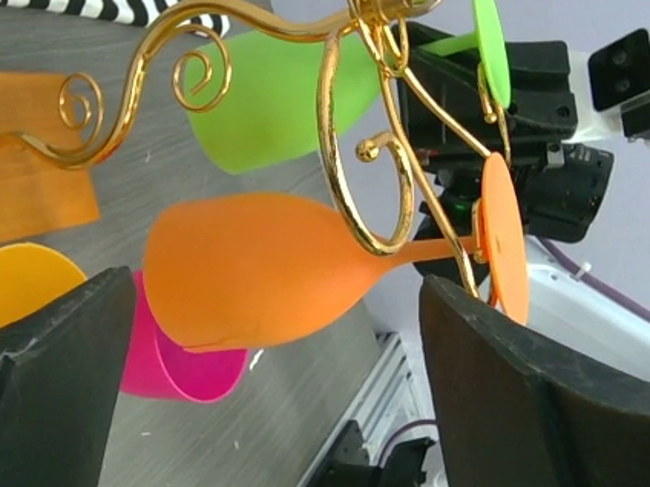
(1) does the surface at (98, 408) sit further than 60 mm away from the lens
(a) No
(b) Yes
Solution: b
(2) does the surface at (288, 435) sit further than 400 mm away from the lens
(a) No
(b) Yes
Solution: b
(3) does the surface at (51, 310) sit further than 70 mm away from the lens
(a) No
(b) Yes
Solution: b
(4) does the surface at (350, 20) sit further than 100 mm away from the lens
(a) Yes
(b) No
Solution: a
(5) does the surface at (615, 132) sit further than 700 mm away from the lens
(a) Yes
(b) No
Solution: b
